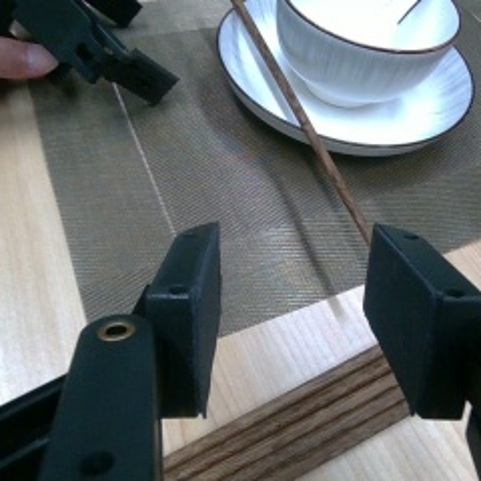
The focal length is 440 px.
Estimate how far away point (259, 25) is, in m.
0.327
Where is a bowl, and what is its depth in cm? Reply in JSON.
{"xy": [365, 47], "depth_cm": 23.6}
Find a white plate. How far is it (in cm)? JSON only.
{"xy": [381, 129], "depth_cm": 30.2}
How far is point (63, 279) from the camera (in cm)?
21.9
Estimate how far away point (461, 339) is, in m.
0.076
